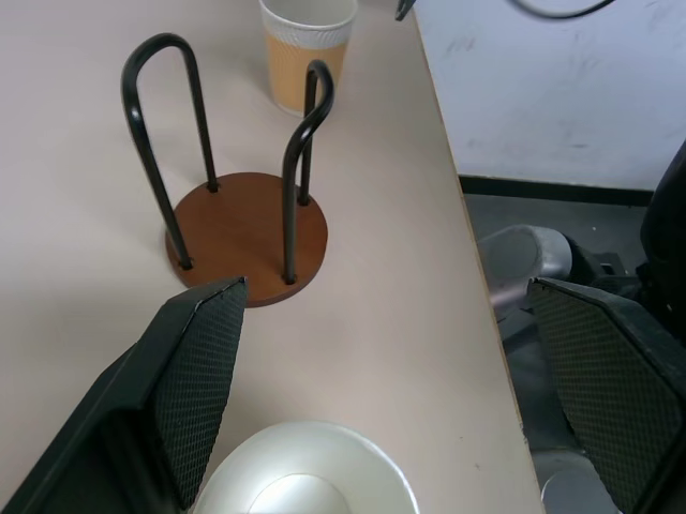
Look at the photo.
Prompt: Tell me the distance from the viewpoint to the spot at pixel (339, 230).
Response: 29.9 cm

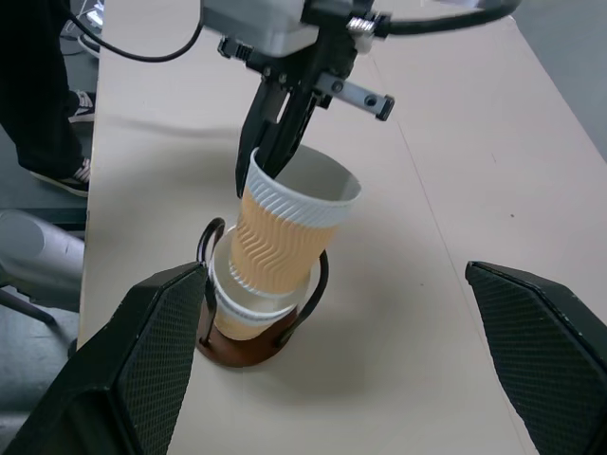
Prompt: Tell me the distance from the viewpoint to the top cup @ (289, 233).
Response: 20.8 cm

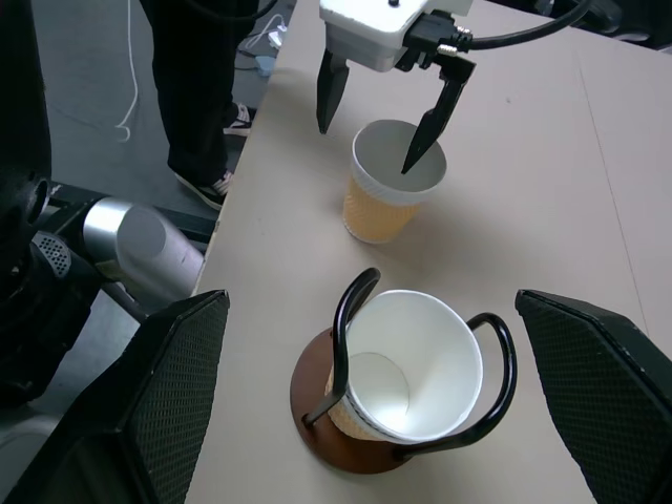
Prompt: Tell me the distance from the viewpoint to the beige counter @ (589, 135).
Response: 50.5 cm

